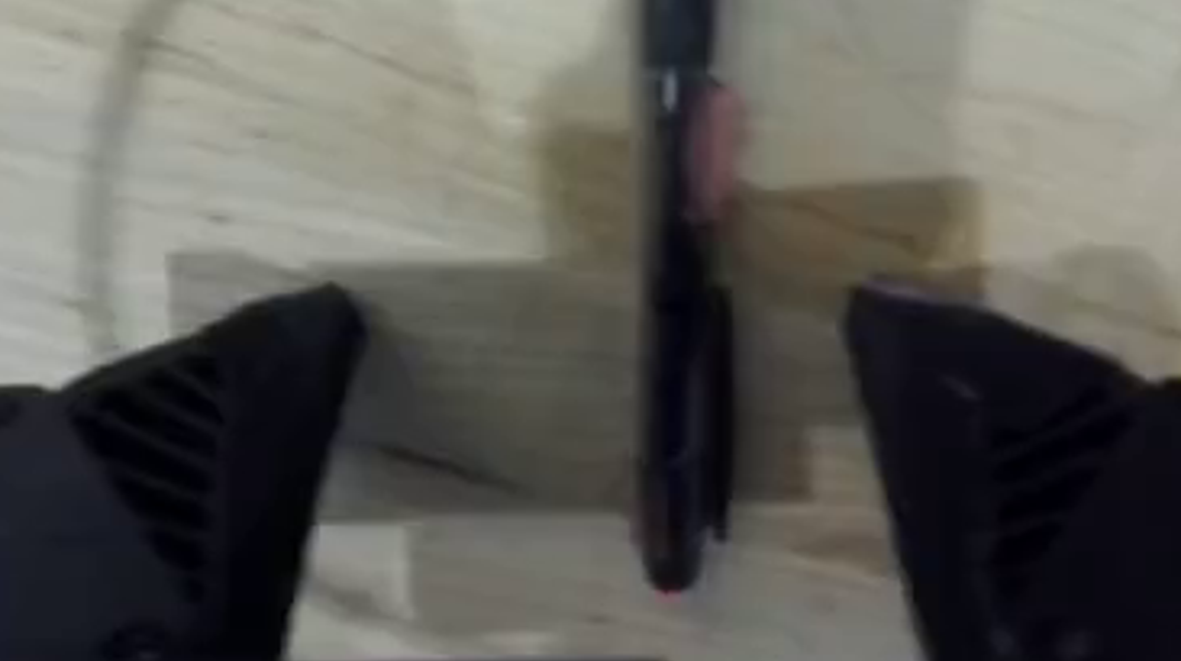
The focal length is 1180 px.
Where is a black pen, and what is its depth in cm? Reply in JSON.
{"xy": [688, 330], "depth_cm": 20.1}
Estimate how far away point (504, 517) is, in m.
0.219
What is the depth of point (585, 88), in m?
0.199
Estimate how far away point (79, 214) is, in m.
0.207
